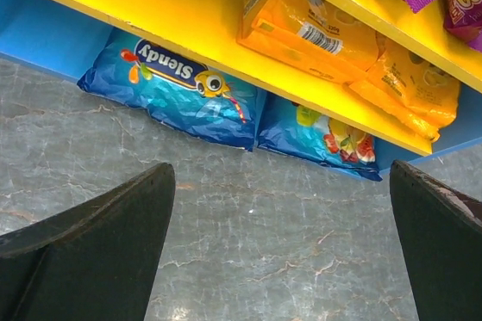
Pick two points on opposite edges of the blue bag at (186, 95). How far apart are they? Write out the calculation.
Real size ≈ 19.0 cm
Edges: (96, 57), (257, 125)
Size in the image = √((257 − 96)² + (125 − 57)²) = 175 px
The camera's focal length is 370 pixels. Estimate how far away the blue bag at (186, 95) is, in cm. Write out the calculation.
Distance = focal length × real size ÷ size in the image = 370 × 19.0 ÷ 175 = 40.2 cm
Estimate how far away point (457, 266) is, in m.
0.091
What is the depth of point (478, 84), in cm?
33.2
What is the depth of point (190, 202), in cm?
42.8
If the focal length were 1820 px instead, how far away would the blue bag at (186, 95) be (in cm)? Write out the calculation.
Distance = focal length × real size ÷ size in the image = 1820 × 19.0 ÷ 175 = 197.6 cm
